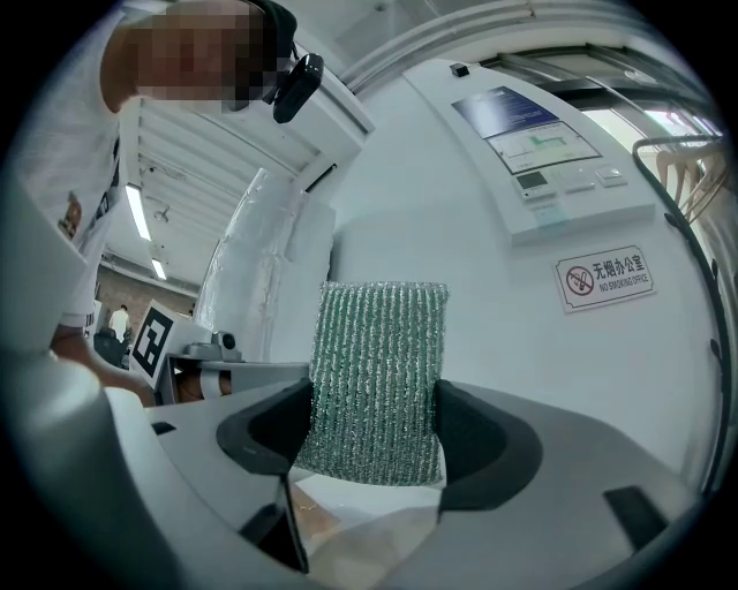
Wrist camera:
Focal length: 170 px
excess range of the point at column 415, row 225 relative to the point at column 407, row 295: 437mm
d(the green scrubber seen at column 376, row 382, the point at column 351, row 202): 921mm
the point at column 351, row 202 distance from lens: 834mm
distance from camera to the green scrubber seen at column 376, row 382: 83mm
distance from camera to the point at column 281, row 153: 1199mm
